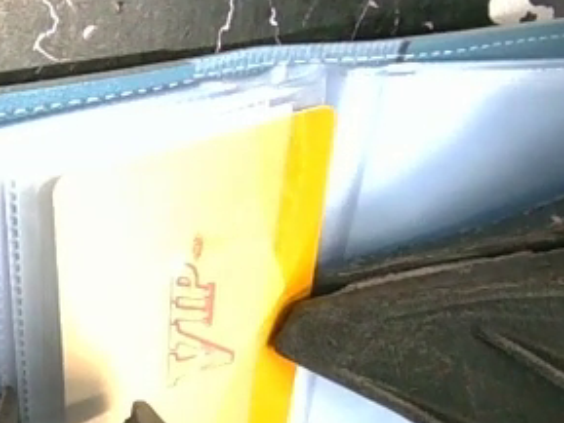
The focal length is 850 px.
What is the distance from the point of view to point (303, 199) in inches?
6.36

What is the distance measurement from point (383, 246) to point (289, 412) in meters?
0.041

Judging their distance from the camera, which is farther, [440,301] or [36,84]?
[440,301]

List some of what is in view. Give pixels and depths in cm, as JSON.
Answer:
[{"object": "card", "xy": [162, 301], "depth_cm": 15.0}]

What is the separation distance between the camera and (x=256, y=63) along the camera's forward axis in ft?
0.496

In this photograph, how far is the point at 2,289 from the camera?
12.9cm

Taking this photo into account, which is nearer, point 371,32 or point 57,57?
point 57,57

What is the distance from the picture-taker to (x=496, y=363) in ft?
0.549

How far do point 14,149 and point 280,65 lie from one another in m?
0.051

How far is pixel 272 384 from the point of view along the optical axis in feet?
0.591

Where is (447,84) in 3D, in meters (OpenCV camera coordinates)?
(0.029, -0.023, 0.171)

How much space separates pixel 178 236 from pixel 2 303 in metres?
0.033

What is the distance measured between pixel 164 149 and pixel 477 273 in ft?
0.203

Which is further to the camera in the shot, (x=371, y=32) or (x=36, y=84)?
(x=371, y=32)

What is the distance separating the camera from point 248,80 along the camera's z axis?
0.489 ft

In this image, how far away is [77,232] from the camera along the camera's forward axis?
133 millimetres

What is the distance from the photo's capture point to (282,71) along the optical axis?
0.503 ft

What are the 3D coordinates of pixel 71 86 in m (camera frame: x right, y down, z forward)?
(-0.033, -0.019, 0.130)
